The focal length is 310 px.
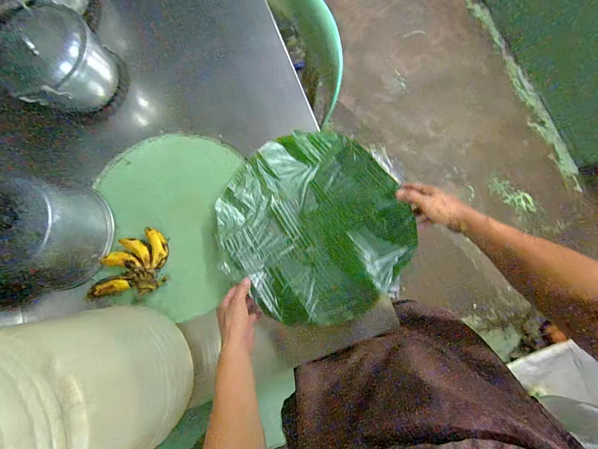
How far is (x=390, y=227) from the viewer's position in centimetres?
58.9

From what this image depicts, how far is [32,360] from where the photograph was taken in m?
0.377

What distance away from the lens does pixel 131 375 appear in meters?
0.477

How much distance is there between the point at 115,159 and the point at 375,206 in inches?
23.65

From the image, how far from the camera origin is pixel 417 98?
134.7cm

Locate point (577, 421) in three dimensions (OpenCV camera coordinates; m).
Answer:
(0.224, 0.158, 0.228)

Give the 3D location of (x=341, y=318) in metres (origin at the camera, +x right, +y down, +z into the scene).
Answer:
(0.084, 0.180, 0.576)

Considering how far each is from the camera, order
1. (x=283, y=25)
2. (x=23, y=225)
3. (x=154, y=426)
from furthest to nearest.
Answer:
(x=283, y=25) > (x=23, y=225) > (x=154, y=426)

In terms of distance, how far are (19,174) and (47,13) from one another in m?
0.345

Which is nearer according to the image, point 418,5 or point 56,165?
point 56,165

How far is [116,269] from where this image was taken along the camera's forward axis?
684 mm

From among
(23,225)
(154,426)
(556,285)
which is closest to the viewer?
(556,285)

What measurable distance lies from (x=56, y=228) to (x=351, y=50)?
147.7cm

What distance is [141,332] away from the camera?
550 millimetres

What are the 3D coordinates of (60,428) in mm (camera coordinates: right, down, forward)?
(-261, 226, 353)

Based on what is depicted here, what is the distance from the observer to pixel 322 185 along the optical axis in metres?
0.650

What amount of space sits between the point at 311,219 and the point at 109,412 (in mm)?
444

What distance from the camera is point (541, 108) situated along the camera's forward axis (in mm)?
1259

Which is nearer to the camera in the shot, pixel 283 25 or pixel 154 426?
pixel 154 426

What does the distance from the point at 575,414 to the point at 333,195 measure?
19.09 inches

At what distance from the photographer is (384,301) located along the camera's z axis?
561 mm

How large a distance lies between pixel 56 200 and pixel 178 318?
32.6 centimetres

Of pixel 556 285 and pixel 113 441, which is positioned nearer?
pixel 556 285
